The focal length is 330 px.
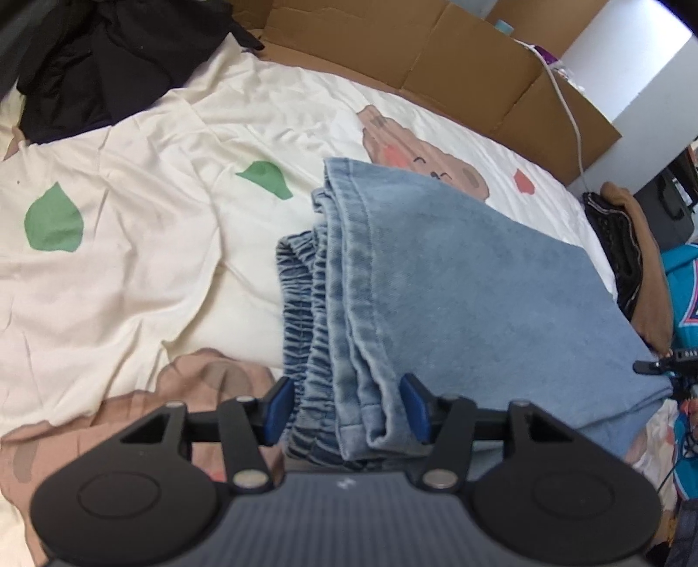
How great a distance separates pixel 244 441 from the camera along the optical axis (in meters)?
0.071

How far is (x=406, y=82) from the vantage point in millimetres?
501

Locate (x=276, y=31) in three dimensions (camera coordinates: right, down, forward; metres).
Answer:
(-0.135, -0.519, 0.438)

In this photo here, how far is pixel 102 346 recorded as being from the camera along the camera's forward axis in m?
0.159

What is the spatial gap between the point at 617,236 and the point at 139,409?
73.1 centimetres

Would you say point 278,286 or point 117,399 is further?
point 278,286

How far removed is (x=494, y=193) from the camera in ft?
1.371

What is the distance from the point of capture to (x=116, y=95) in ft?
0.671

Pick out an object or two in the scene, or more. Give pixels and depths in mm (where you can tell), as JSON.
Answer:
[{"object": "dark garment", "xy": [87, 66]}, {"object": "folded jeans", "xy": [458, 284]}, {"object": "cream printed bedsheet", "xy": [131, 262], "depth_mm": 183}]

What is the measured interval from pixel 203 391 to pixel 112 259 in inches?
4.36

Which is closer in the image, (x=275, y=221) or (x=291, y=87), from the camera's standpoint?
(x=275, y=221)

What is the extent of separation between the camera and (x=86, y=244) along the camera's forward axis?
0.548ft

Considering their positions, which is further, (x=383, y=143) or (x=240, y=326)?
(x=383, y=143)

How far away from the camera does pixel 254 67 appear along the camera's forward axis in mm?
327

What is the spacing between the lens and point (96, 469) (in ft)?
0.160

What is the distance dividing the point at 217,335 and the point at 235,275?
0.046 metres

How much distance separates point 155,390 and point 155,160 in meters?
0.189

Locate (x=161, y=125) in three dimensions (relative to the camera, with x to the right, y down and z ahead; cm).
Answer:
(-17.6, -16.8, 23.3)
